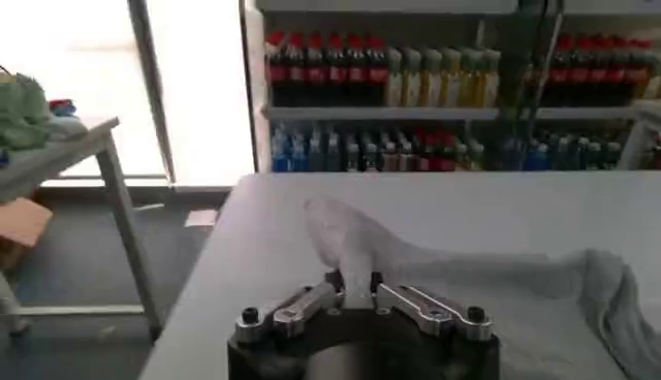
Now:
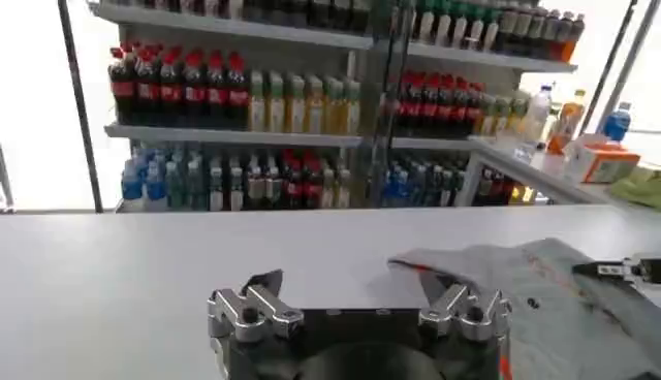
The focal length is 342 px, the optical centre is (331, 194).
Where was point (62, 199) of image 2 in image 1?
[208, 178]
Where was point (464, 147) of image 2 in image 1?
[624, 114]
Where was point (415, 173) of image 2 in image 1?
[558, 146]
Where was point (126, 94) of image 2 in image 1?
[279, 78]
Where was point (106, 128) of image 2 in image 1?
[262, 110]
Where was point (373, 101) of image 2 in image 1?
[513, 70]
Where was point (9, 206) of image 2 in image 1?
[172, 183]
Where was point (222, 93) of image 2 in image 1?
[363, 72]
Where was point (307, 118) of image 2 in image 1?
[444, 91]
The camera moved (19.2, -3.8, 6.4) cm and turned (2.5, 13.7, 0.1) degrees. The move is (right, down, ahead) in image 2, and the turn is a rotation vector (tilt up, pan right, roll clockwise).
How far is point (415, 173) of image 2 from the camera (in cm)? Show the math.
Match in image 1: (558, 146)
Lens distortion: small
Without the rotation = (558, 146) rotated by (-2.5, -13.7, -0.1) degrees = (454, 165)
Parallax in x = 454 - 415 = 39 px
Pixels from centre = 454 - 331 = 123 px
Depth = (focal length · move right - pixels from centre · move ahead) / parallax = (342 · 19.2 - 123 · 6.4) / 39 = (6566.4 - 787.2) / 39 = 5779.2 / 39 = 148.2 cm
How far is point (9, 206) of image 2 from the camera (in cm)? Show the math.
Match in image 1: (172, 183)
Lens distortion: small
Without the rotation = (172, 183) rotated by (-2.5, -13.7, -0.1) degrees = (58, 198)
Parallax in x = 58 - 9 = 49 px
Pixels from centre = 58 - 331 = -273 px
Depth = (focal length · move right - pixels from centre · move ahead) / parallax = (342 · 19.2 - (-273) · 6.4) / 49 = (6566.4 - (-1747.2)) / 49 = 8313.6 / 49 = 169.7 cm
